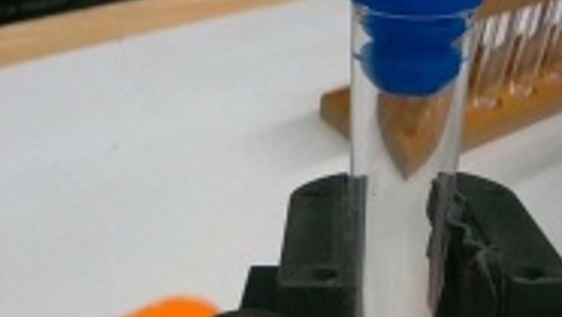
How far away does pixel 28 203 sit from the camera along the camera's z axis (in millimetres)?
303

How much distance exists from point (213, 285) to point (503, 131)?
18.6 cm

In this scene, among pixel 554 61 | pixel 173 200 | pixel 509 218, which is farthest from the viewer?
pixel 554 61

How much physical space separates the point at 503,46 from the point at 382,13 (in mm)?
307

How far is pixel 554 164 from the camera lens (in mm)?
337

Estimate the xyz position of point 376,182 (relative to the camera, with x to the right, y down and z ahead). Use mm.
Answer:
(11, 3, 73)

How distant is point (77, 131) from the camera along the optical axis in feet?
1.15

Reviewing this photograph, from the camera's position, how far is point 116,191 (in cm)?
31.1

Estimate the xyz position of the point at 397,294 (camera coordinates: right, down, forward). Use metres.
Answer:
(0.014, 0.017, 0.079)

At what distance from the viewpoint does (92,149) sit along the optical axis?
0.34m

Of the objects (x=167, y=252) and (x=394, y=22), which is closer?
(x=394, y=22)

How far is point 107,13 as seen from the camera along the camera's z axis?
1.687ft

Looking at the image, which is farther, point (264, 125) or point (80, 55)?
point (80, 55)

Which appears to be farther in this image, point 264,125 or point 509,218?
point 264,125

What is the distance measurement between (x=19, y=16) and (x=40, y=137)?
168.4cm

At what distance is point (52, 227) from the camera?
0.953 ft

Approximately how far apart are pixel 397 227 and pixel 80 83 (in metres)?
0.34

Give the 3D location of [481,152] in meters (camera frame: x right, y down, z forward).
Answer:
(0.107, -0.003, 0.343)

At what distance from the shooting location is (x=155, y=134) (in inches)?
13.76

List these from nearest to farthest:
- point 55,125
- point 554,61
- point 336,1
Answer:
point 55,125, point 554,61, point 336,1

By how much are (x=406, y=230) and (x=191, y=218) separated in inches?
9.05

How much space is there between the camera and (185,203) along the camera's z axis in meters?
0.30

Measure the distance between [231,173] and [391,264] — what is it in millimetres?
250
